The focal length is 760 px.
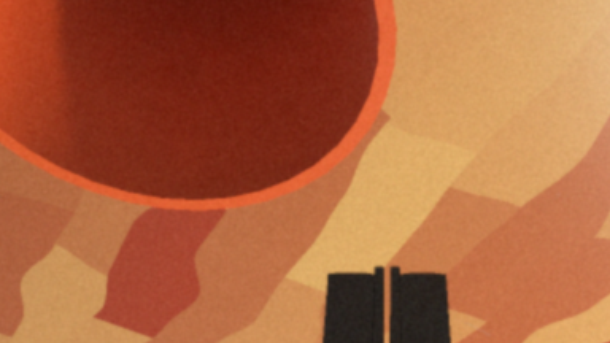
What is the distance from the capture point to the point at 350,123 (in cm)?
14.4

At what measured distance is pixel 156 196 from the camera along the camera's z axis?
16.1 centimetres

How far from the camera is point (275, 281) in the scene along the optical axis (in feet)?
1.042

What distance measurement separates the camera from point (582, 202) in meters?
0.269

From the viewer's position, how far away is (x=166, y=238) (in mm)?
306

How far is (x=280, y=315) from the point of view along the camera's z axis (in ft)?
1.092

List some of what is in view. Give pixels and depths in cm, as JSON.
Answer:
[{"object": "cup", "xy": [151, 27], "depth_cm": 18.9}]

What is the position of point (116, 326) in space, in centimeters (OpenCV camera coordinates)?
(-8.4, 6.9, 35.0)

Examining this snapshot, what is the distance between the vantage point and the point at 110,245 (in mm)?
313

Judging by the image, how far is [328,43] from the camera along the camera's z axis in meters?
0.169
